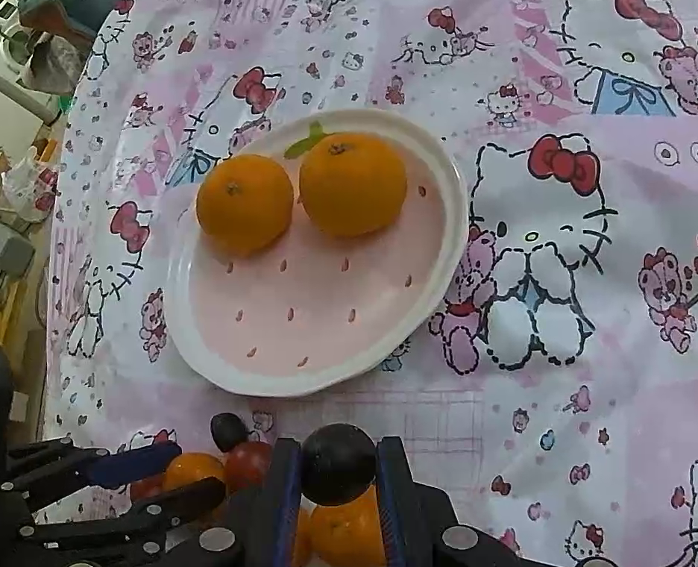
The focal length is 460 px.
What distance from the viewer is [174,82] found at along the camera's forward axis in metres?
0.43

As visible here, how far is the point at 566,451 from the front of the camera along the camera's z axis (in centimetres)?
17.2

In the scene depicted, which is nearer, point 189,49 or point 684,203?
point 684,203

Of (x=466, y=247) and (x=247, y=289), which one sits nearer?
(x=466, y=247)

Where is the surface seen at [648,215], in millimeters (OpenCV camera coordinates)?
(149, -38, 193)

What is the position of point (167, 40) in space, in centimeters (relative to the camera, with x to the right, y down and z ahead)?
(-20.9, -29.2, 45.9)

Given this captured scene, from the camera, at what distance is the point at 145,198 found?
36.5cm

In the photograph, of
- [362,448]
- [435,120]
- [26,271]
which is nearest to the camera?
[362,448]

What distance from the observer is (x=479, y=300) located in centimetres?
21.8

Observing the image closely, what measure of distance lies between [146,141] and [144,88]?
10.1 centimetres

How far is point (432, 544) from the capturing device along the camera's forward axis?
74 millimetres

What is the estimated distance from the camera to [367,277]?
26.6 centimetres

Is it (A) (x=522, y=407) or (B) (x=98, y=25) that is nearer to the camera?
(A) (x=522, y=407)

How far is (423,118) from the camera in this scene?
29.2 cm

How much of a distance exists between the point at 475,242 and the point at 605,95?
0.13 meters

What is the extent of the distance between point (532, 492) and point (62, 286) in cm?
48.5

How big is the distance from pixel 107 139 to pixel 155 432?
35.0cm

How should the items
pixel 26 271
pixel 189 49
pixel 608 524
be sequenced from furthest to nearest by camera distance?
pixel 26 271
pixel 189 49
pixel 608 524

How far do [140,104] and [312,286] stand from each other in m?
0.31

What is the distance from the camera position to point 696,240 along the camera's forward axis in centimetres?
18.0

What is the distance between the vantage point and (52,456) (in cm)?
20.6

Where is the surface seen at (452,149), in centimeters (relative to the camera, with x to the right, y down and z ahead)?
(6.3, -8.3, 26.9)

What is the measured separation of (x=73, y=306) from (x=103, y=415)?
0.405 ft
